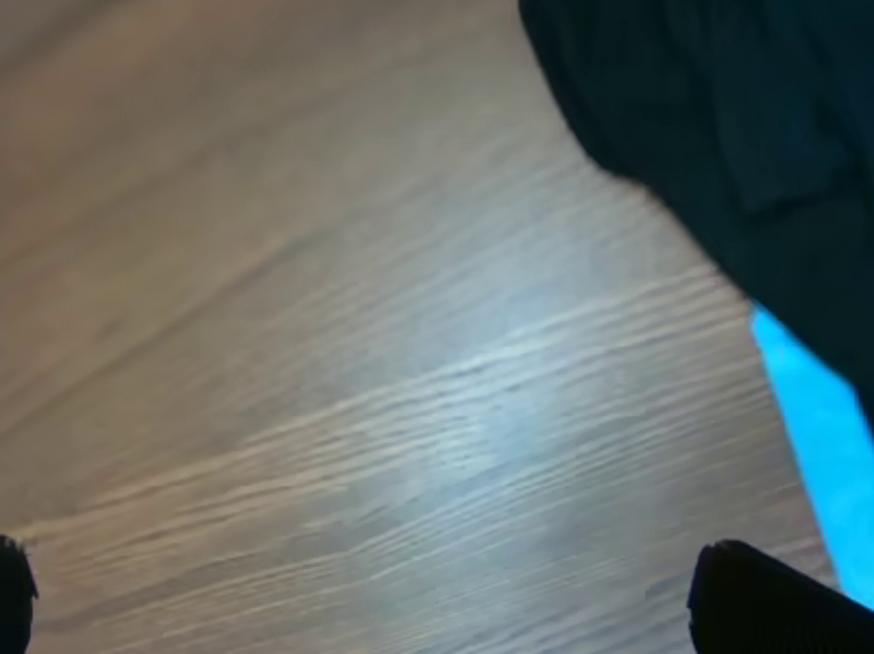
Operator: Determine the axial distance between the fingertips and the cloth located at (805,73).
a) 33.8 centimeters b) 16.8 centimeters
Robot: a
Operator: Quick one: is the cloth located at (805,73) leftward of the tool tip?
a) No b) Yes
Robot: a
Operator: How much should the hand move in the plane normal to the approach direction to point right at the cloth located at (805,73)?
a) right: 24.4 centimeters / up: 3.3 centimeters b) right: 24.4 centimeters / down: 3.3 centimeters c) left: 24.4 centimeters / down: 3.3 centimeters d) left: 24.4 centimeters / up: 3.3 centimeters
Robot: a
